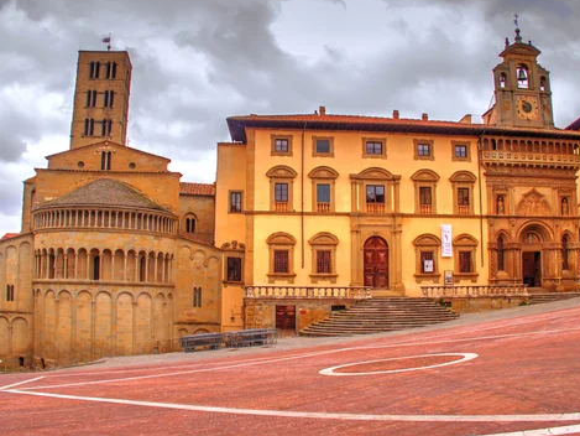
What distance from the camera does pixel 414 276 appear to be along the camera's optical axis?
44352 millimetres

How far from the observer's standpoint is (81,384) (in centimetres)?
2171

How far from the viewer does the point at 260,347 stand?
32.7 metres

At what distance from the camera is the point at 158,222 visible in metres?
46.9

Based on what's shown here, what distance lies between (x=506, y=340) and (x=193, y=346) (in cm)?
1748

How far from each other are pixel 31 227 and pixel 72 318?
44.6ft

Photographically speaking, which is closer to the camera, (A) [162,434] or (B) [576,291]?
(A) [162,434]

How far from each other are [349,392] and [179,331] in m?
33.5

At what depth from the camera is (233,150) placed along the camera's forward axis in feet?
155

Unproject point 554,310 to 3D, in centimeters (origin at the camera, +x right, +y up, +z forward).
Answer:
(1469, -511, 3322)

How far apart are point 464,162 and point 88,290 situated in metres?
29.9

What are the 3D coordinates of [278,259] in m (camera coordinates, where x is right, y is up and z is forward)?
(-0.81, -3.00, 43.39)

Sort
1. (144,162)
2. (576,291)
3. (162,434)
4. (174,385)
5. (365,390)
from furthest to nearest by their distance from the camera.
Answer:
(144,162), (576,291), (174,385), (365,390), (162,434)

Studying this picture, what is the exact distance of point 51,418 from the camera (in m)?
15.1

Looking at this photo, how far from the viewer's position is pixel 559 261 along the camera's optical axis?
45114 mm

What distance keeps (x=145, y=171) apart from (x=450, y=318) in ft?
93.7

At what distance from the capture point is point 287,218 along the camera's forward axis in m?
43.7

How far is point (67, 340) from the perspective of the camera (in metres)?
44.0

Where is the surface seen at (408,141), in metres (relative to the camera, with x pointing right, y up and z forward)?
(9.06, 5.81, 45.52)

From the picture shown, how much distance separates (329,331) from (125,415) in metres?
22.8

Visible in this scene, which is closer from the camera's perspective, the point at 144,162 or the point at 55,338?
the point at 55,338

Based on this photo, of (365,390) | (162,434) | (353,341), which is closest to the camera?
(162,434)

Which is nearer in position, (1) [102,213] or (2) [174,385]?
(2) [174,385]
